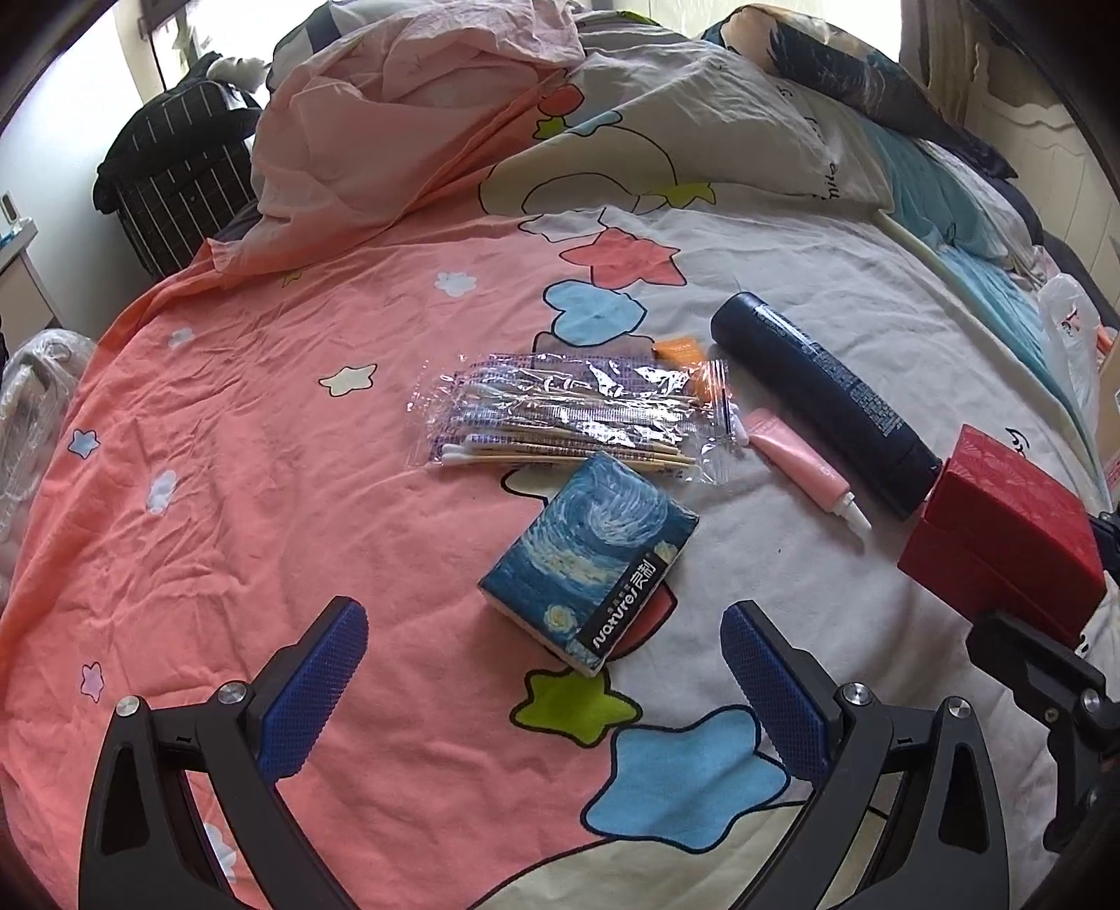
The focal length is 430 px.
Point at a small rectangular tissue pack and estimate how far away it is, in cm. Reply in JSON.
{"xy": [591, 564], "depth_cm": 12.9}
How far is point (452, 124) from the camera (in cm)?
27.7
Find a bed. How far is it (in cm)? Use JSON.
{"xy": [245, 456], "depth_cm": 19.5}
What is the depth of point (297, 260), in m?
0.303
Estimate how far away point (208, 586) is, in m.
0.156
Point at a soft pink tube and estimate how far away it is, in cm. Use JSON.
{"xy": [804, 466], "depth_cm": 15.6}
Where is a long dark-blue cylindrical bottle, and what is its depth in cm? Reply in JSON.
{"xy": [825, 400], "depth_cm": 15.7}
